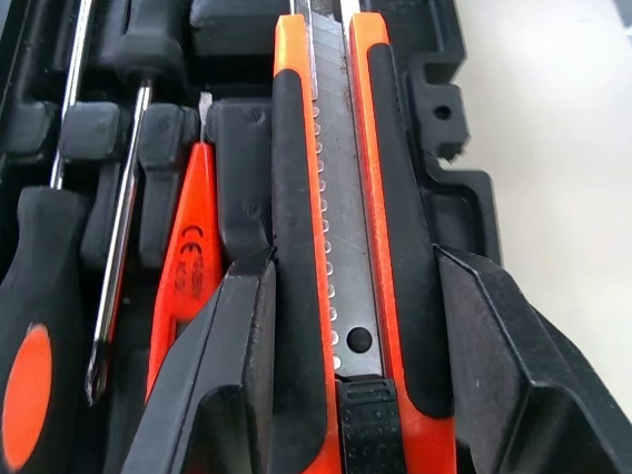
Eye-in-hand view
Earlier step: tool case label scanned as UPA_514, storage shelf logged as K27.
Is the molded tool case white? No, it's black.
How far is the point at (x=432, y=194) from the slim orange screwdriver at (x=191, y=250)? around 7 cm
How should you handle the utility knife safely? Hold it by its black and orange handle and keep the blade retracted and pointed away from people.
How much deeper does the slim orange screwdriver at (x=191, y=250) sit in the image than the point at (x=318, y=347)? around 3 cm
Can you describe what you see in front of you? A black and orange utility knife is between your two dark gripper fingers, above a black molded tool case. To the left, the case holds screwdrivers with metal shafts and a slim orange tool marked CE. A pale, plain surface is visible on the right.
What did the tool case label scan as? UPA_514
